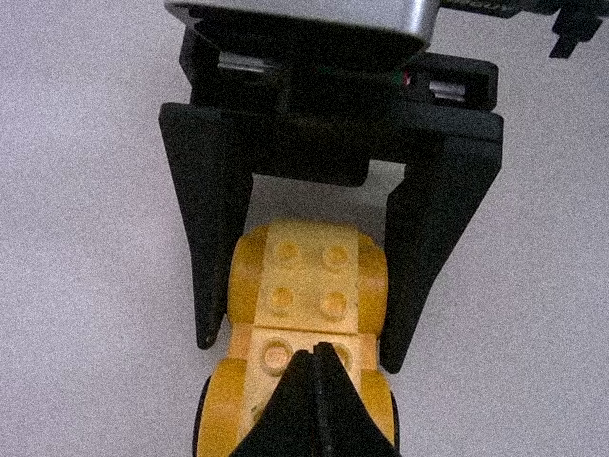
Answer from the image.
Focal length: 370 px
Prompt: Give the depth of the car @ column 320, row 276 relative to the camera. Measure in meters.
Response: 0.121 metres

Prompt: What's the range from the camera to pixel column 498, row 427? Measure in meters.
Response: 0.136 metres

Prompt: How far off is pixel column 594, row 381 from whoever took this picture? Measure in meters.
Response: 0.147 metres

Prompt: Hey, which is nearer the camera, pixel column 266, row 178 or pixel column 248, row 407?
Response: Pixel column 248, row 407

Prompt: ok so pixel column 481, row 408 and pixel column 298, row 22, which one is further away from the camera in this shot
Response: Pixel column 481, row 408

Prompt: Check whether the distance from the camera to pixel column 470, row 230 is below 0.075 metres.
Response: No

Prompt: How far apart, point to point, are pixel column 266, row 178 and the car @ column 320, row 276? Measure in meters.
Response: 0.085 metres

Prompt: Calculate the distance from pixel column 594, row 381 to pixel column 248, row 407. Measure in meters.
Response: 0.138 metres

